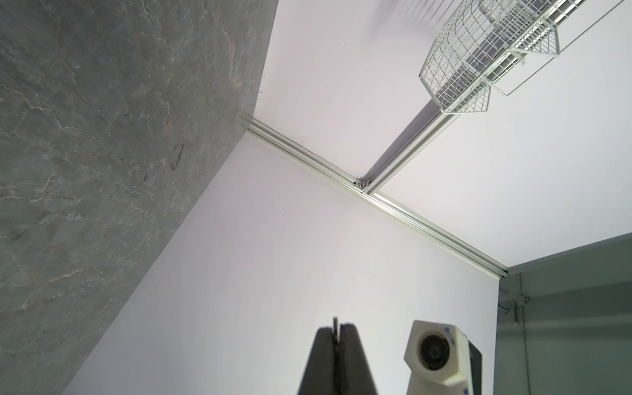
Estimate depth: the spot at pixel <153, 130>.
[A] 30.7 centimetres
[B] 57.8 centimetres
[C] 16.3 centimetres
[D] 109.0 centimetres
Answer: A
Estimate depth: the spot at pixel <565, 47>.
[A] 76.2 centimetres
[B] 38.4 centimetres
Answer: B
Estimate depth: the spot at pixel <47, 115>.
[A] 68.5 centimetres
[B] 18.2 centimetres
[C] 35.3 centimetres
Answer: B
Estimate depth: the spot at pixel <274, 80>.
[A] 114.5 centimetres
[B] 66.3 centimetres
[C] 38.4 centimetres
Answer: B
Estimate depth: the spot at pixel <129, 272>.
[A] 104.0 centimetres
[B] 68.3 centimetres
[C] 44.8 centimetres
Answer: C
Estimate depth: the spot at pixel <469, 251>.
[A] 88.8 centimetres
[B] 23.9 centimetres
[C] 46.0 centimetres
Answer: A
